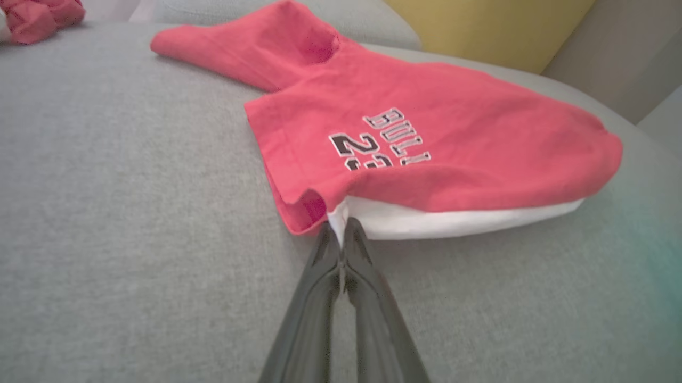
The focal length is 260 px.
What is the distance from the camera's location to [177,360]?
0.094 meters

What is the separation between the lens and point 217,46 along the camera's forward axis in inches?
7.41

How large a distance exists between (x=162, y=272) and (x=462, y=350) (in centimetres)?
14.0

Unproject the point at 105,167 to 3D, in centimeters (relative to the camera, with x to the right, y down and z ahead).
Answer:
(-12.2, -1.8, 13.0)

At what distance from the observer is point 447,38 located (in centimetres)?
58.4

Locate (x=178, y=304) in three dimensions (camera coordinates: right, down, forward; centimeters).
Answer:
(-6.6, 4.1, 10.3)

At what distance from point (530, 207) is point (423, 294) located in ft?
0.289

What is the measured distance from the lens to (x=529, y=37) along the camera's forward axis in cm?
55.4

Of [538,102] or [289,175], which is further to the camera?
[538,102]

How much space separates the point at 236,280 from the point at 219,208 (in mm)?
39

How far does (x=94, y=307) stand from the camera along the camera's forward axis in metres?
0.096

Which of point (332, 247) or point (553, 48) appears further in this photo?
point (553, 48)

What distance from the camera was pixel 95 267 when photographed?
0.338 feet

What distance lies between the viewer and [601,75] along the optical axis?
1.866 ft

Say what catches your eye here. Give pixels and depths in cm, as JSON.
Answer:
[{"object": "garment", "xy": [427, 154], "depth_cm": 17.1}]

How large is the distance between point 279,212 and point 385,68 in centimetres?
13.6

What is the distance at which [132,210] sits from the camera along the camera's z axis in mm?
120

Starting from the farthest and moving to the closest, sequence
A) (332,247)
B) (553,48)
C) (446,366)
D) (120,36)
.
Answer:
(553,48) → (120,36) → (446,366) → (332,247)
